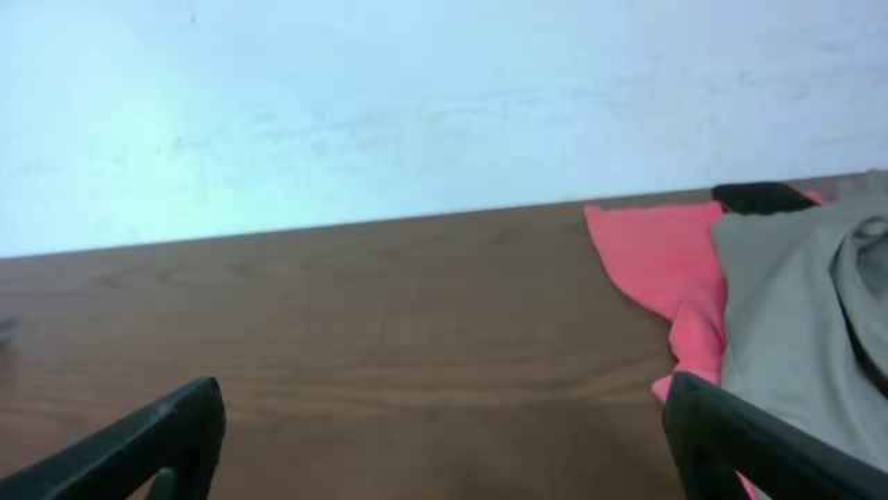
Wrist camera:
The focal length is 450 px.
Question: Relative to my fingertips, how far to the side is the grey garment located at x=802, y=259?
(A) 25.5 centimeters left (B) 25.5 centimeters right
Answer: (B)

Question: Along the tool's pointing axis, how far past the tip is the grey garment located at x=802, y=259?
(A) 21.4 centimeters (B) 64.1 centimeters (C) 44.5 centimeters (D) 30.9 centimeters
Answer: (A)

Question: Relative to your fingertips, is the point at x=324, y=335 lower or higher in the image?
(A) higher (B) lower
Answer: (A)

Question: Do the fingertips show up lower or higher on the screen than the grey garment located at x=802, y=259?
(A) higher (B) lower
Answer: (B)

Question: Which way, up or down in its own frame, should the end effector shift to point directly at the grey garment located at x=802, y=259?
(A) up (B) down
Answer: (B)

